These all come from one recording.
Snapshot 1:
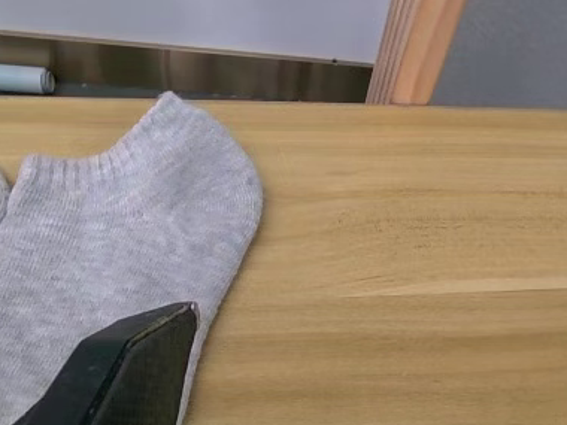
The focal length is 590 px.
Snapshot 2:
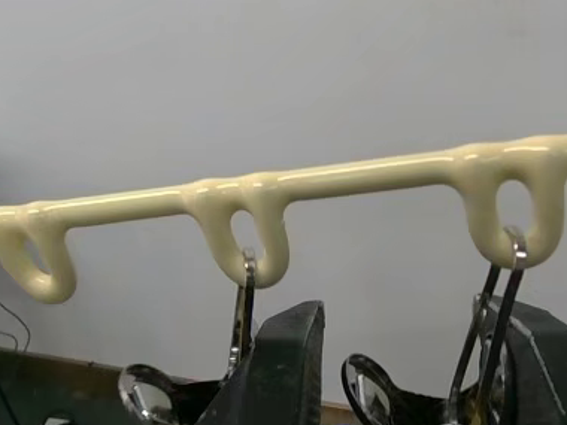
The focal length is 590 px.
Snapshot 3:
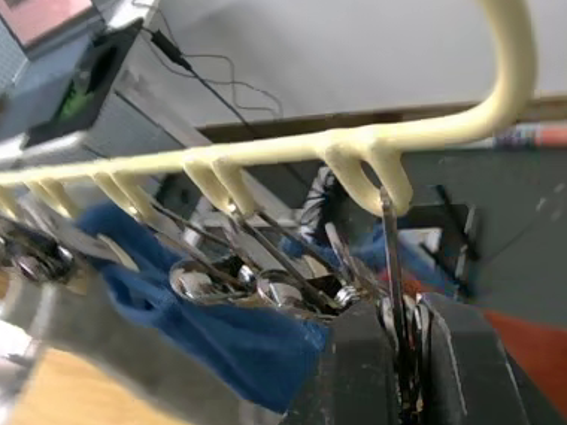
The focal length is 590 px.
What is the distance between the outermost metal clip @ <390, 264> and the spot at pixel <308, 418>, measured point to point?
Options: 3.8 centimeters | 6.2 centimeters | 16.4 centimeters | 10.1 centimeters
3.8 centimeters
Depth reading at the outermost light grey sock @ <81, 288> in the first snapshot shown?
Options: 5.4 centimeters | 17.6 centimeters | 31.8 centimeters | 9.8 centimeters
17.6 centimeters
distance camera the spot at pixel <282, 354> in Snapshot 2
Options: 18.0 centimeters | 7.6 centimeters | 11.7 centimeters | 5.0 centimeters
7.6 centimeters
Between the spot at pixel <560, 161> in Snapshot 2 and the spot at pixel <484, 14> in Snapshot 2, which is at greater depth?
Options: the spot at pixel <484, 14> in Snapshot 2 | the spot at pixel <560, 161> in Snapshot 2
the spot at pixel <484, 14> in Snapshot 2
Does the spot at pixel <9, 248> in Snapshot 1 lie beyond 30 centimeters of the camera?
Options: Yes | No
No
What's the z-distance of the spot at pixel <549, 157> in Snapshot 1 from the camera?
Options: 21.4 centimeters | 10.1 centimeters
21.4 centimeters
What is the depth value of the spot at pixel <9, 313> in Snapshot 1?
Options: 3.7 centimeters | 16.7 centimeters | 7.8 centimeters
16.7 centimeters
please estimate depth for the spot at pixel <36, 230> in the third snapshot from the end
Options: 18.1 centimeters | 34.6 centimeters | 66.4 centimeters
18.1 centimeters
